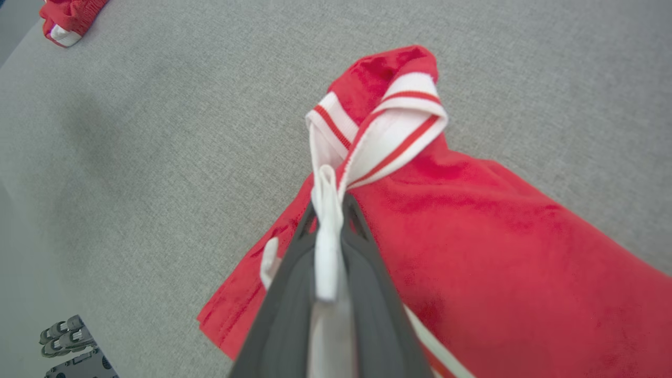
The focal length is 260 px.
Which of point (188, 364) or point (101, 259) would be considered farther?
point (101, 259)

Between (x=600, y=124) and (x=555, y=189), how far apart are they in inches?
2.07

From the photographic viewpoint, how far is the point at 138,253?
0.579 feet

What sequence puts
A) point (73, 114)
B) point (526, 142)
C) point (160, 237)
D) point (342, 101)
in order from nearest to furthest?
point (342, 101), point (526, 142), point (160, 237), point (73, 114)

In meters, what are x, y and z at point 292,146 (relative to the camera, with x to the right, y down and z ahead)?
(-0.027, -0.026, 0.168)

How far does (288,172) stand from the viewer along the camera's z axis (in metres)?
0.164

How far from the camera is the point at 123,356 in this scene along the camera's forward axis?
16.2cm

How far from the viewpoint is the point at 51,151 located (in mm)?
219

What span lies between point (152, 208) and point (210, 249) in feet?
0.193

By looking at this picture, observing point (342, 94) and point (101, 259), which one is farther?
point (101, 259)

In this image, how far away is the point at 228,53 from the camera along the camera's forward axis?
0.657 feet

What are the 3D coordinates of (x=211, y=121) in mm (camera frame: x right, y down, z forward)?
(-89, -48, 185)

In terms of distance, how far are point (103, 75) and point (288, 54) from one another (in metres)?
0.182

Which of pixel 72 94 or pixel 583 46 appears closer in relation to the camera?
pixel 583 46

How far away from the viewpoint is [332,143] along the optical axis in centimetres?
11.3

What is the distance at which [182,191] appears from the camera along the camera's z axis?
0.582ft

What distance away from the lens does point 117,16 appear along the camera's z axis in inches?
9.67

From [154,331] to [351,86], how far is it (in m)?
0.193

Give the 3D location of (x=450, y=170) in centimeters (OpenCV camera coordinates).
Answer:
(6.2, -0.8, 13.6)

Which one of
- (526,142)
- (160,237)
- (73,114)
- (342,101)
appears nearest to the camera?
(342,101)

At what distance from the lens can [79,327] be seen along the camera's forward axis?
6.84 inches

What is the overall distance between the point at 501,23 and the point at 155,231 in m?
0.282

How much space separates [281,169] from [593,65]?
21.1cm
